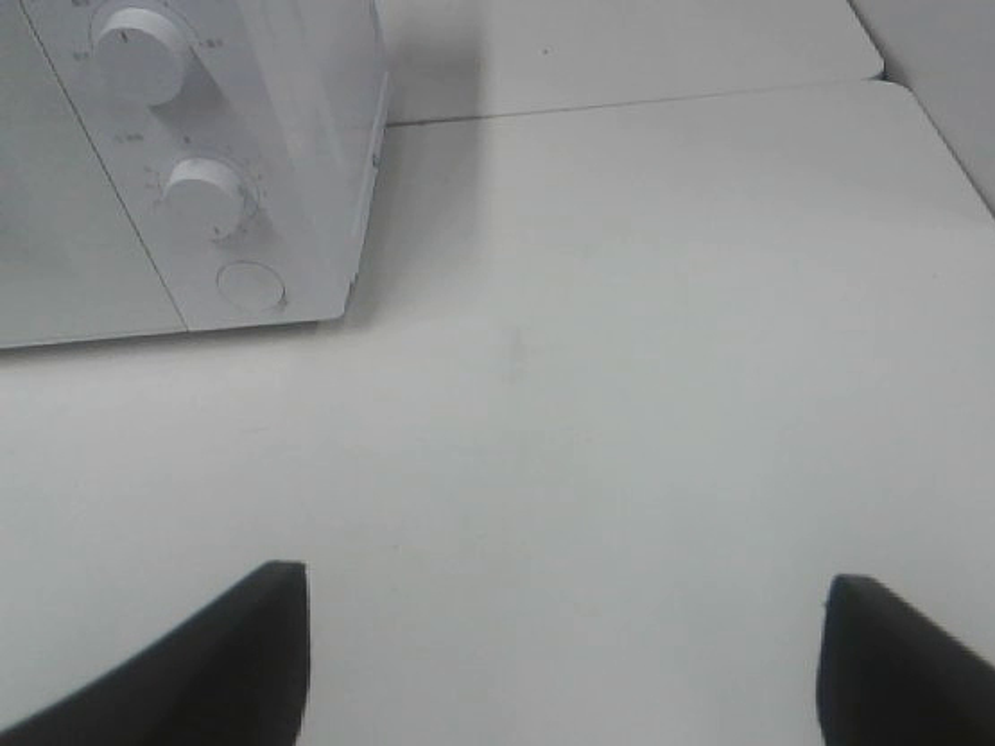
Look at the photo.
the white microwave located at <189, 142> left or right of hand - left
fingers to the white microwave located at <189, 142> forward along the tool axis - 36.6 cm
